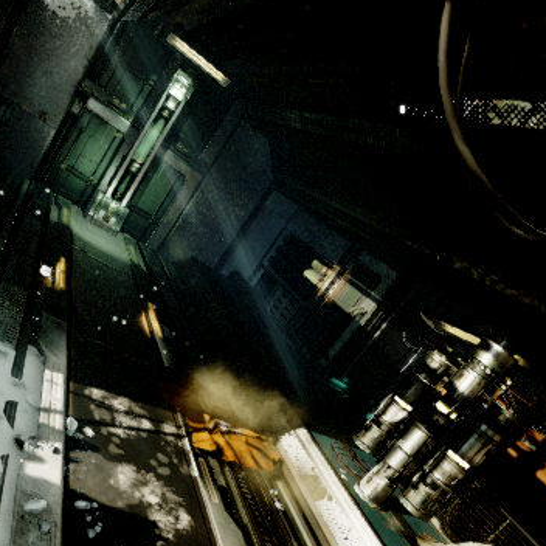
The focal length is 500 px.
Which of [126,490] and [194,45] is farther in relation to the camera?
[194,45]

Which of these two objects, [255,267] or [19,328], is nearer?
[19,328]

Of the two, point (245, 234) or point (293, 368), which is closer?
point (293, 368)

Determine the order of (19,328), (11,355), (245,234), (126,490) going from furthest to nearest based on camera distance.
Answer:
(245,234) > (19,328) > (11,355) > (126,490)

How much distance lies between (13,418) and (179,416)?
2.29 m

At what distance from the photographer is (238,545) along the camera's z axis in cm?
422

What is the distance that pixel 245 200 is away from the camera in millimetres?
13880

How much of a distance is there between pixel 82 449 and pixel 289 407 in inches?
153

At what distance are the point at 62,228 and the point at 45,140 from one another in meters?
3.16

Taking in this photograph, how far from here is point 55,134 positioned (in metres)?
11.6

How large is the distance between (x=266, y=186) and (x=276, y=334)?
4.40 meters

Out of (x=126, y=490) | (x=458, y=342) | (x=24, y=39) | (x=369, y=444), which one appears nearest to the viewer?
(x=126, y=490)

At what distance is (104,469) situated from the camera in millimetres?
4030

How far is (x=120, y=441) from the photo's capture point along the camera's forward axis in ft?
14.9

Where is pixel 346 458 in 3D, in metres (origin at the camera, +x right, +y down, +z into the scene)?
(1.03, 2.65, 6.95)

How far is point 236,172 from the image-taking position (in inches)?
533

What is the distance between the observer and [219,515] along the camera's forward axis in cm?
444

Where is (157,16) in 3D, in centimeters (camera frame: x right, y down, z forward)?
(-251, -533, 1106)

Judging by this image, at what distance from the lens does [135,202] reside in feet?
42.1

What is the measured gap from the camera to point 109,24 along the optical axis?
11.4 m

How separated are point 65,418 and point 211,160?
981 cm

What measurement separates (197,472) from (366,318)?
5.80m

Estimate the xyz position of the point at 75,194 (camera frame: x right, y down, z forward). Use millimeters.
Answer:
(-4968, -1926, 12247)
